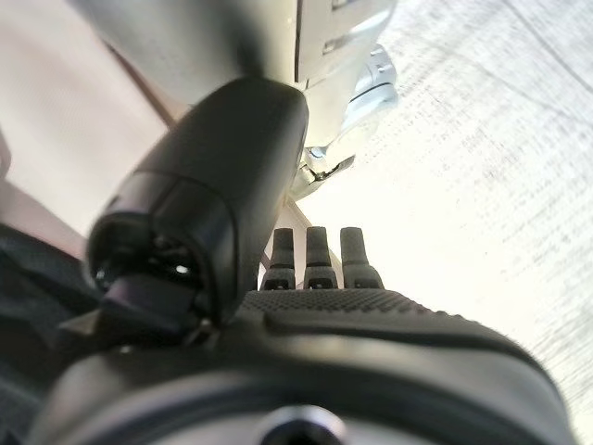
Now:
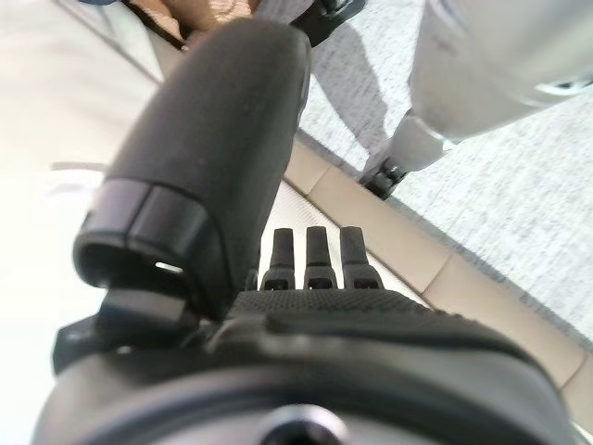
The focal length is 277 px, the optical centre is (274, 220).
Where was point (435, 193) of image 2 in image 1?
[355, 203]
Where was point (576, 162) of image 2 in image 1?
[487, 207]
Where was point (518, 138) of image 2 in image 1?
[442, 171]
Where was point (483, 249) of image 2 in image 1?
[383, 266]
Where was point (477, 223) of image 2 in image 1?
[385, 241]
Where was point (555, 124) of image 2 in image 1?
[479, 167]
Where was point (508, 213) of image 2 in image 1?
[414, 239]
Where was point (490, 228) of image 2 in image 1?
[395, 248]
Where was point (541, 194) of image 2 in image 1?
[448, 228]
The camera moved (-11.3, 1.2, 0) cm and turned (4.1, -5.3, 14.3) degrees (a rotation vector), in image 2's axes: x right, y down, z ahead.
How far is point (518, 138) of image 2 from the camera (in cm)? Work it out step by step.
Same point in image 1: (442, 171)
Lens distortion: small
Without the rotation = (442, 171) rotated by (-4.1, 5.3, -14.3) degrees = (460, 144)
Disparity in x = 460 - 518 = -58 px
Pixels from centre = 460 - 274 = 186 px
Depth = (focal length * move right - pixels from centre * move ahead) / disparity = (277 * (-11.3) - 186 * 0) / (-58) = (-3130.1 - 0) / (-58) = -3130.1 / (-58) = 54.0 cm
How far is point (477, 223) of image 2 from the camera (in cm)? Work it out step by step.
Same point in image 1: (385, 241)
Lens distortion: small
Without the rotation = (385, 241) rotated by (-4.1, 5.3, -14.3) degrees = (421, 229)
Disparity in x = 421 - 477 = -56 px
Pixels from centre = 421 - 274 = 147 px
Depth = (focal length * move right - pixels from centre * move ahead) / disparity = (277 * (-11.3) - 147 * 0) / (-56) = (-3130.1 - 0) / (-56) = -3130.1 / (-56) = 55.9 cm
